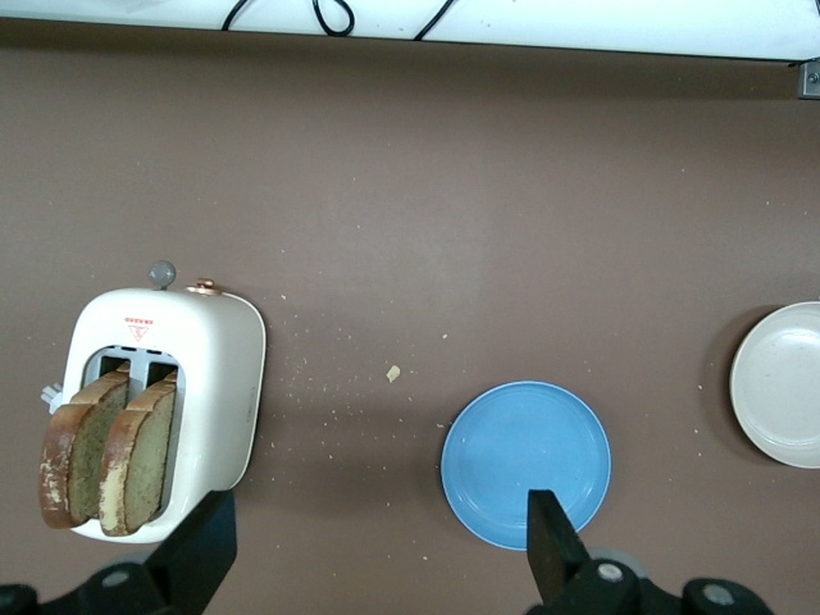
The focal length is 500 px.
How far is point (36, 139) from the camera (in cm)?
57.7
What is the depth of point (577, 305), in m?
0.596
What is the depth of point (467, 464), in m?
0.587
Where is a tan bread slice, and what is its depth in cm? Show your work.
Position in the image: (132, 474)
Edge pixels: (124, 534), (144, 391)
Size in the image = √((144 - 124)² + (534 - 391)²) = 144 px
Physical size ≈ 10.7 cm
Depth = focal length × physical size / size in the image = 500 × 10.7 / 144 = 37.2 cm
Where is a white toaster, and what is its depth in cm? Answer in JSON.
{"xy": [200, 332], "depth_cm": 42.8}
